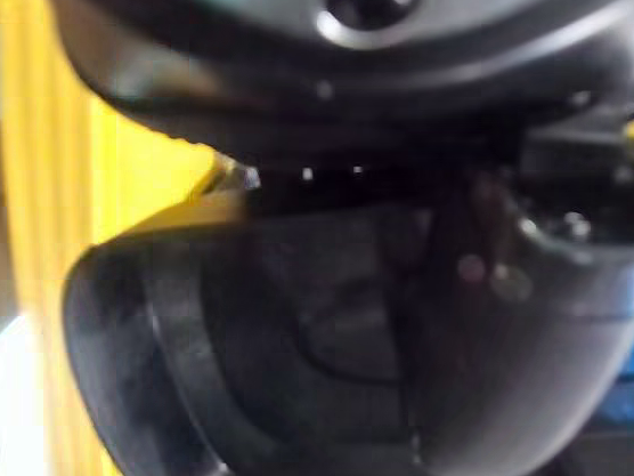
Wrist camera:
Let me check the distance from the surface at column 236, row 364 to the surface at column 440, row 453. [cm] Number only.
7.0

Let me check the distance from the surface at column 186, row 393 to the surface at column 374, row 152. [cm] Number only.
10.8

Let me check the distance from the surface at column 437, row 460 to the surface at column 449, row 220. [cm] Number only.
6.6

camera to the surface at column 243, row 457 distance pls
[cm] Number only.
12.5

